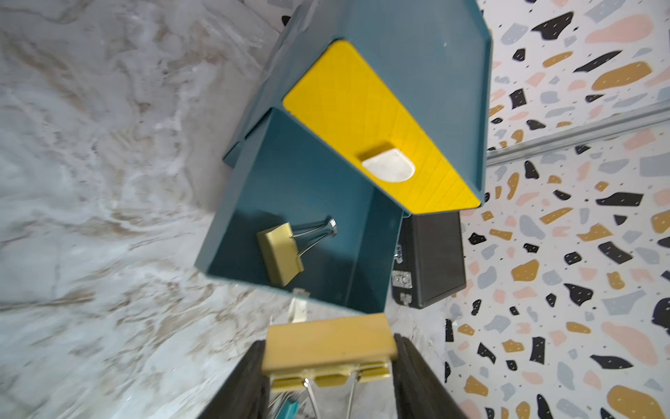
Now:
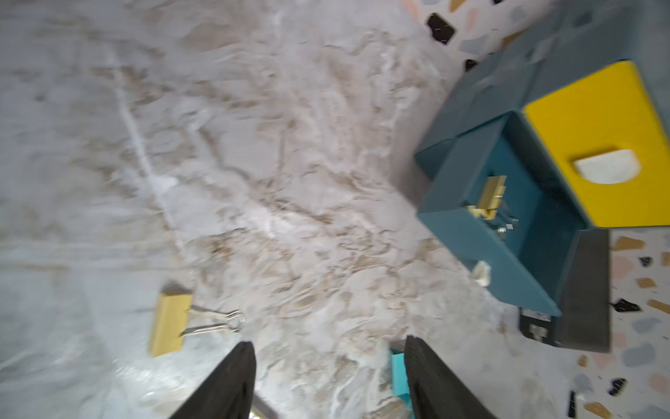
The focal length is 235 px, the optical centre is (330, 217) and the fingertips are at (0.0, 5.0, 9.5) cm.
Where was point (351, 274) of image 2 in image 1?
[153, 349]
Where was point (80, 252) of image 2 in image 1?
out of view
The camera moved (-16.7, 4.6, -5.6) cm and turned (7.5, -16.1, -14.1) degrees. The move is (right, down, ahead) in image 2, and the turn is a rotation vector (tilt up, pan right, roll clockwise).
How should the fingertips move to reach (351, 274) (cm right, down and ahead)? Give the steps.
Match in image 1: (153, 349)
Lens distortion: small
Without the rotation = (153, 349) rotated by (-7.5, 16.1, 14.1) degrees = (206, 329)
Disparity in x = 206 - 351 = -145 px
Pixels from centre = 206 - 330 = -124 px
Depth = (focal length * move right - pixels from centre * move ahead) / disparity = (235 * (-16.7) - (-124) * (-5.6)) / (-145) = (-3924.5 - 694.4) / (-145) = -4618.9 / (-145) = 31.9 cm
Right of the camera ~ 2.8 cm
Down from the camera ~ 7.2 cm
From the fingertips = (right, down, depth) - fingertips = (2.8, 7.2, 31.9) - (0.0, 5.0, 9.5) = (2.8, 2.2, 22.4) cm
Between the fingers? no
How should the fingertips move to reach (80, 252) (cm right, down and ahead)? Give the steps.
Match in image 1: out of view, so can't triangulate
Depth ~ 20.9 cm
Right of the camera ~ -22.3 cm
Down from the camera ~ 2.9 cm
From the fingertips = (right, down, depth) - fingertips = (-22.3, 2.9, 20.9) - (0.0, 5.0, 9.5) = (-22.3, -2.1, 11.4) cm
Between the fingers? no
